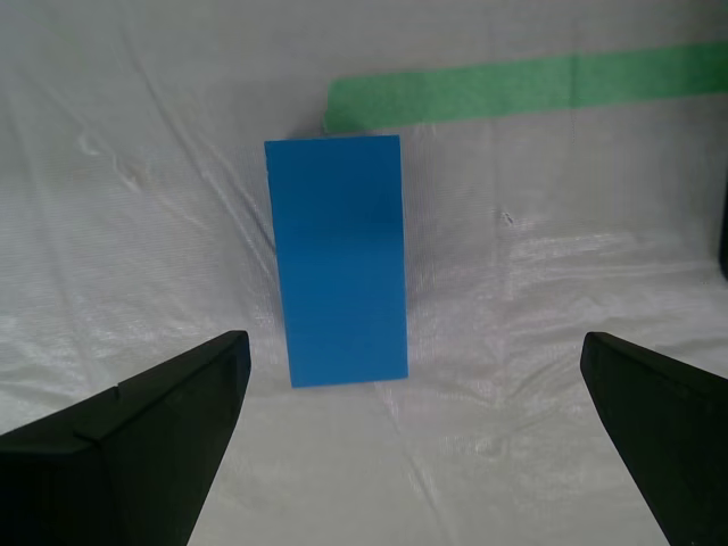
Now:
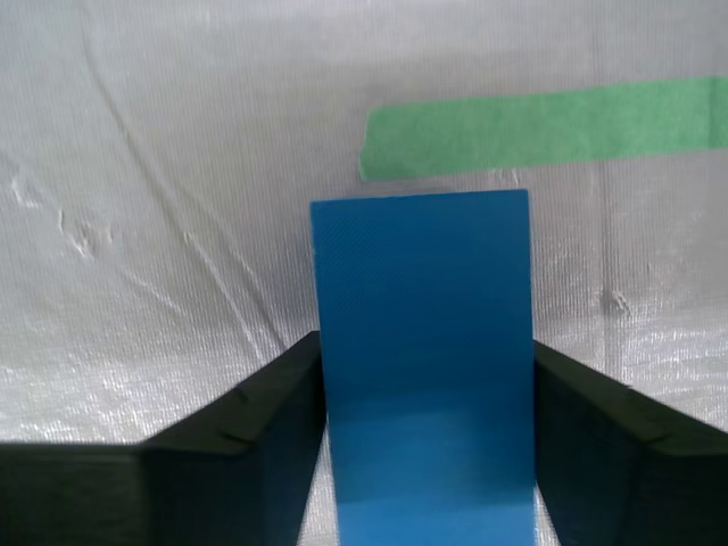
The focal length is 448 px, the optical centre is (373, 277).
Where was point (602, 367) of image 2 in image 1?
[494, 263]
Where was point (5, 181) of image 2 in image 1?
[74, 137]
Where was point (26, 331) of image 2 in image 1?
[97, 242]
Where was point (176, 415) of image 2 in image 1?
[203, 299]
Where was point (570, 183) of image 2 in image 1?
[472, 134]
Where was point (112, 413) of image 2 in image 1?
[159, 298]
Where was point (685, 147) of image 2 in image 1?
[553, 107]
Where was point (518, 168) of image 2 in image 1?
[435, 123]
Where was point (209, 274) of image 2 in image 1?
[222, 201]
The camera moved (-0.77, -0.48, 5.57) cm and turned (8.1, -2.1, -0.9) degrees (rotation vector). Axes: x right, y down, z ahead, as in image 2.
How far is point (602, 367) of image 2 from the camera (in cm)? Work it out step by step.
Same point in image 1: (494, 263)
Lens distortion: small
Without the rotation = (494, 263) rotated by (-8.1, 2.1, 0.9) degrees = (512, 329)
Shift in x = 512 − 602 = -90 px
Pixels from centre = 512 − 373 = 139 px
Depth = (focal length × move right − pixels from centre × move ahead) ÷ shift = (448 × (-0.77) − 139 × 5.57) ÷ (-90) = (-344.96 − 774.23) ÷ (-90) = -1119.19 ÷ (-90) = 12.4 cm
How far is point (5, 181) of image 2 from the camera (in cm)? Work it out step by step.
Same point in image 1: (74, 137)
Lens distortion: small
Without the rotation = (74, 137) rotated by (-8.1, 2.1, 0.9) degrees = (108, 202)
Shift in x = 108 − 5 = 103 px
Pixels from centre = 108 − 373 = -265 px
Depth = (focal length × move right − pixels from centre × move ahead) ÷ shift = (448 × (-0.77) − (-265) × 5.57) ÷ 103 = (-344.96 − (-1476.05)) ÷ 103 = 1131.09 ÷ 103 = 11.0 cm
